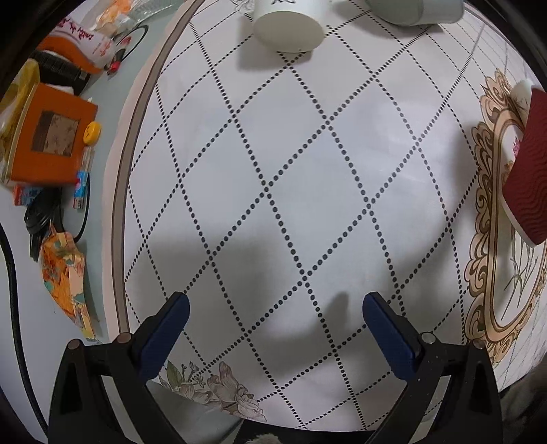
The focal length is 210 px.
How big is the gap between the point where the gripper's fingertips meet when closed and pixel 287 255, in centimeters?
2.2

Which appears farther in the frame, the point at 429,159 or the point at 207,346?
the point at 207,346

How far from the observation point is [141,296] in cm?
16.3

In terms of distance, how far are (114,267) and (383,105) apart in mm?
283

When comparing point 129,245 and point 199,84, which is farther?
point 129,245

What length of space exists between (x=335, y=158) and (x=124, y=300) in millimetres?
234

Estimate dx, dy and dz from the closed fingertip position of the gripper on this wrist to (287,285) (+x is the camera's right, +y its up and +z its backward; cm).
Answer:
(0.8, -0.2, -0.8)

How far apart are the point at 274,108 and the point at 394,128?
8.8cm

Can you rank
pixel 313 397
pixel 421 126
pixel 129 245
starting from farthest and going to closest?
pixel 129 245
pixel 313 397
pixel 421 126

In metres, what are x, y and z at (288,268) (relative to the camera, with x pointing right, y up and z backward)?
(0.009, -0.025, -0.138)

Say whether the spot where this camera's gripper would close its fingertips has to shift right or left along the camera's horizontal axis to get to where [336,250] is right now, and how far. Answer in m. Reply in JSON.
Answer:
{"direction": "right", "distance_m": 0.040}

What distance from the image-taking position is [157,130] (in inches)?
5.90

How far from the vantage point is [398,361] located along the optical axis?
0.204 feet

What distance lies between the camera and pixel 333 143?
128mm

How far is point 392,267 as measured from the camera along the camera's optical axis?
0.413 feet

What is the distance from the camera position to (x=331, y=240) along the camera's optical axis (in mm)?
132

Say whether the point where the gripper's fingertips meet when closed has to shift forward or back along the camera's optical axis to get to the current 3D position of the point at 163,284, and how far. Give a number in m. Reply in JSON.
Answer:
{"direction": "forward", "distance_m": 0.026}

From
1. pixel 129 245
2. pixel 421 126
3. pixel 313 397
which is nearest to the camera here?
pixel 421 126

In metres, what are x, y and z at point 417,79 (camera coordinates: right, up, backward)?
(0.121, 0.128, -0.110)

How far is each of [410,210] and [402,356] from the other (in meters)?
0.098

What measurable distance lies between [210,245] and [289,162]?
0.080m

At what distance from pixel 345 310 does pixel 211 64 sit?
0.231 meters

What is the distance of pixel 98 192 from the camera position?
0.570 feet

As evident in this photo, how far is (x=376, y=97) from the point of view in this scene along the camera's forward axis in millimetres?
119

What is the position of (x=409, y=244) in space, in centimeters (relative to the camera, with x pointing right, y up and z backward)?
(9.3, -0.9, -12.3)

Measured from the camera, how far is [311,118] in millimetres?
129

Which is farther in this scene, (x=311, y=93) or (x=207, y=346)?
(x=207, y=346)
